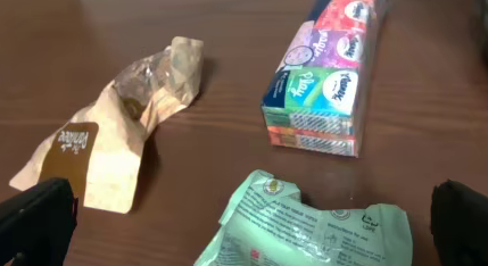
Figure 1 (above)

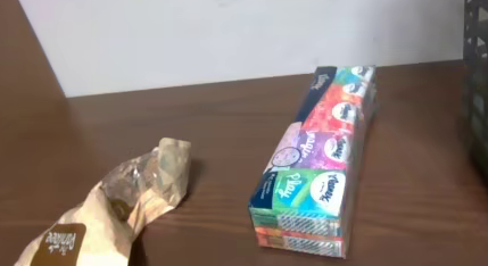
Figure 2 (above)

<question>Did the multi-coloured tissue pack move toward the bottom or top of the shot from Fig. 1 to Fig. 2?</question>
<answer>Bottom.</answer>
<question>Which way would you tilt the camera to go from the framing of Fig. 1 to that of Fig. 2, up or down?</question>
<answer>Up.</answer>
